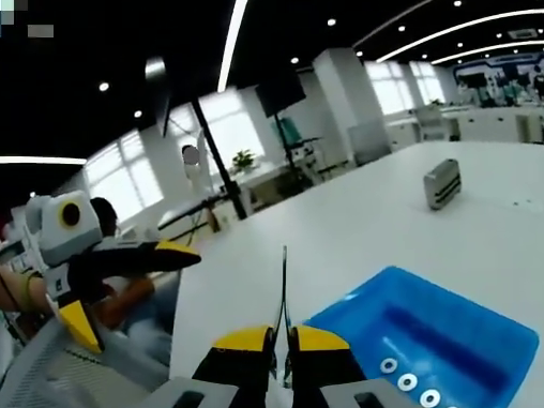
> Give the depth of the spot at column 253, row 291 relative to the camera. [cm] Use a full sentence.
Relative to the camera, the spot at column 253, row 291 sits at a depth of 34.1 cm.
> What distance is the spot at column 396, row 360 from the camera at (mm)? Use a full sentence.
The spot at column 396, row 360 appears at a camera distance of 137 mm.
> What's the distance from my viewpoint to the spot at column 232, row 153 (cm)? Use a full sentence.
From the viewpoint of this photo, the spot at column 232, row 153 is 425.3 cm away.
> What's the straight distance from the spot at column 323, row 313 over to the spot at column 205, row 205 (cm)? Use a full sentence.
The segment joining the spot at column 323, row 313 and the spot at column 205, row 205 has a length of 67.0 cm.
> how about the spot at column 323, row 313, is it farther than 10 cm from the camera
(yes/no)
Yes
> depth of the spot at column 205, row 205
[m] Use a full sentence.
The spot at column 205, row 205 lies at roughly 0.776 m from the camera.
